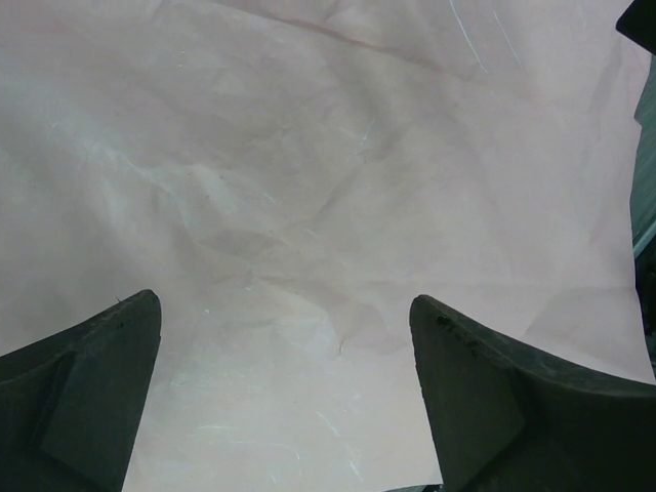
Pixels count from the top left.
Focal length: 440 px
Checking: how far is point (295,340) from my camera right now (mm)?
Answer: approximately 248 millimetres
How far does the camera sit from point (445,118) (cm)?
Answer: approximately 30.0 centimetres
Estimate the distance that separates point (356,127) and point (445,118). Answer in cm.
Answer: approximately 7.2 centimetres
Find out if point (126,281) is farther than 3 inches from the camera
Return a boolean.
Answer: true
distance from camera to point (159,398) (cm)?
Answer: approximately 21.2 centimetres
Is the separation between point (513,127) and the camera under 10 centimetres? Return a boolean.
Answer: false
